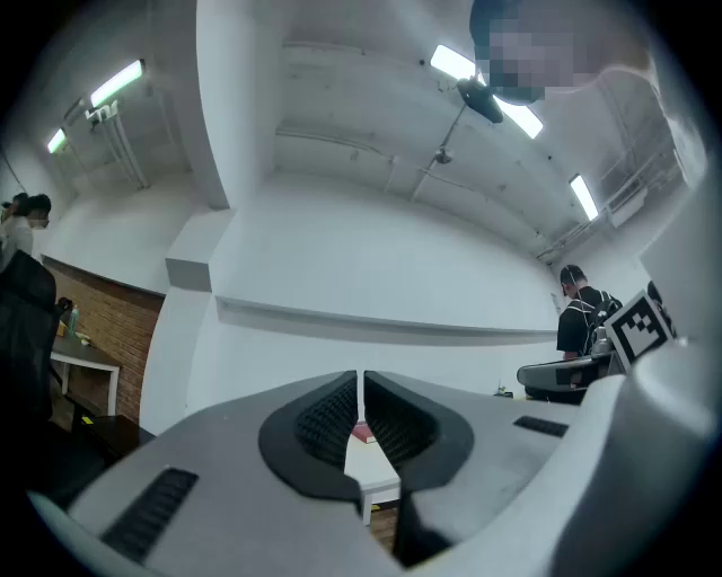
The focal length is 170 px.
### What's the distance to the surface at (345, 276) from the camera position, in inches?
approximately 51.6 inches

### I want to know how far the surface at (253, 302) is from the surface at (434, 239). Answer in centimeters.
approximately 189.2 centimeters

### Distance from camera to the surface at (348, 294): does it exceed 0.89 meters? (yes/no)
yes

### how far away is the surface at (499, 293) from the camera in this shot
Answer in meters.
approximately 1.757 meters

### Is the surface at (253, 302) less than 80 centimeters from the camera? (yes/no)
no

